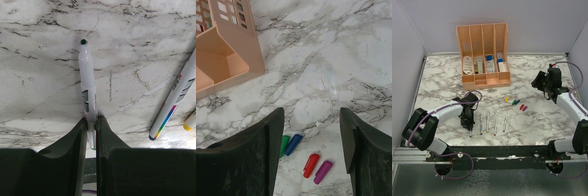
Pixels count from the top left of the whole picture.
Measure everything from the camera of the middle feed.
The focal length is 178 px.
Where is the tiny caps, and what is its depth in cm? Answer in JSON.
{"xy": [310, 164], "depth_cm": 27.8}
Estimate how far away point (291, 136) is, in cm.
30.2
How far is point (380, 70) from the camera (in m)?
0.253
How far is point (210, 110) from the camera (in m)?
0.369
